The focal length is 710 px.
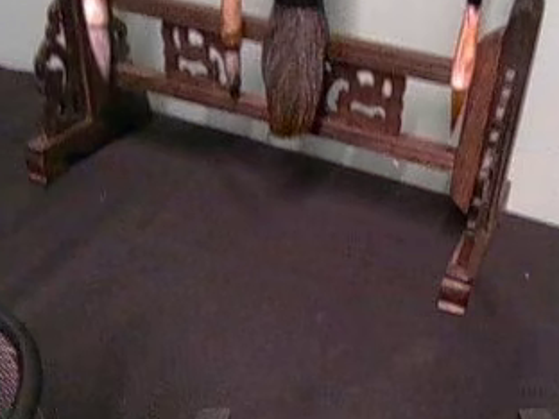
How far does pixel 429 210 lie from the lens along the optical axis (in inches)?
15.81

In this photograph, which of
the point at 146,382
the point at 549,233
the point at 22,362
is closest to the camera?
the point at 22,362

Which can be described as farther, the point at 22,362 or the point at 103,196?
the point at 103,196

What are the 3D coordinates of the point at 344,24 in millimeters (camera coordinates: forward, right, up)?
(396, 37, 105)

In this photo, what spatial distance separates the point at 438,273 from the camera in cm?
35.6

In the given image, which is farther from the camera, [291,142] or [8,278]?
[291,142]

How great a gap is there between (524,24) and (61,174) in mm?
279

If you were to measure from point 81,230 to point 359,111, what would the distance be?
6.36 inches

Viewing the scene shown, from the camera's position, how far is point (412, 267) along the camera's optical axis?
0.36m

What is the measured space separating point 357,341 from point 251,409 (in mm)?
59

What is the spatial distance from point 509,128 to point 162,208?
0.645ft

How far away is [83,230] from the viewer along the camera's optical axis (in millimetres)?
389

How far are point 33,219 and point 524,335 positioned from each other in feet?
0.87

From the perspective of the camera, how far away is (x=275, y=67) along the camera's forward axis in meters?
0.33

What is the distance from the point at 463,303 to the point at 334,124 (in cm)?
11.2

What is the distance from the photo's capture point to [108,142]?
463mm

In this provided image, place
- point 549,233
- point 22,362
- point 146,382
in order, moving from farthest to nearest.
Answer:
point 549,233, point 146,382, point 22,362

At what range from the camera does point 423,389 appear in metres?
0.29

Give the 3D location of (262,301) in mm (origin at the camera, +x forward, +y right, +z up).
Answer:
(340, -7, -44)

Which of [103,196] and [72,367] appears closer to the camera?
[72,367]

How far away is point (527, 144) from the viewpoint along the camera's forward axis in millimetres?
375

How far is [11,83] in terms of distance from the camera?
537mm

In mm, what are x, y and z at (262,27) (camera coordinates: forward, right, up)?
(355, -8, 91)
